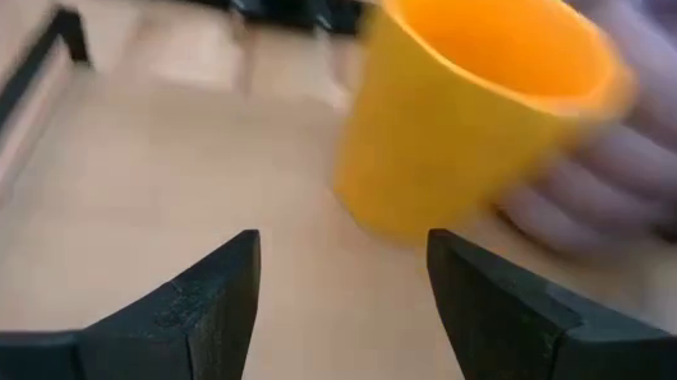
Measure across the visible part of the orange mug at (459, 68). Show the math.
Actual size: about 10.9 cm
Edge pixels: (338, 151), (560, 0)
Size in the image = sqrt((560 - 338)^2 + (151 - 0)^2) = 268 px
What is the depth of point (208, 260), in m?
0.084
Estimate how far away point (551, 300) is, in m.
0.067
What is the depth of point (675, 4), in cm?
17.6
